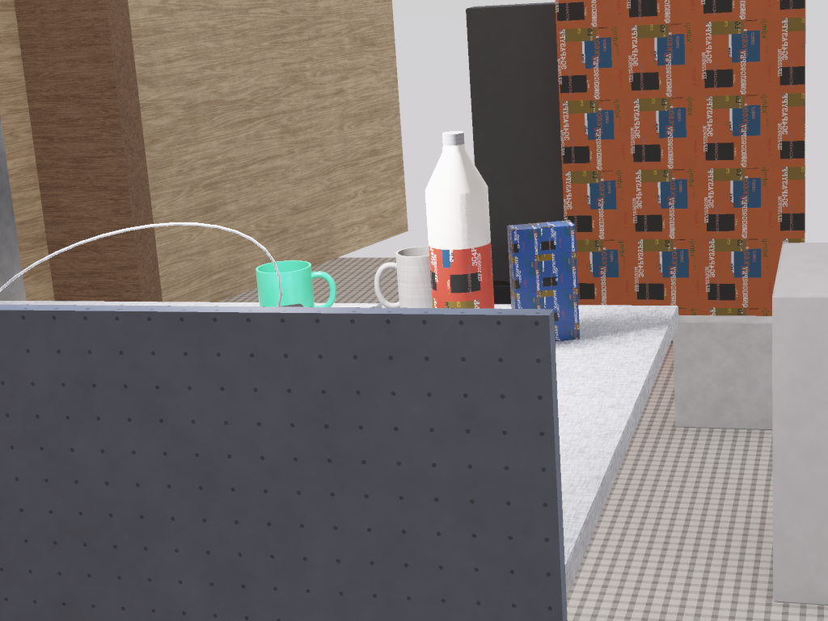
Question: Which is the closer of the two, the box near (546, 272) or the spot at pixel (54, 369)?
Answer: spot at pixel (54, 369)

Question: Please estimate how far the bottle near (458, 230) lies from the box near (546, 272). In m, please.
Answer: 0.15

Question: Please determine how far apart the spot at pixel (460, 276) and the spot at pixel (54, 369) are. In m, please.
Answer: 0.76

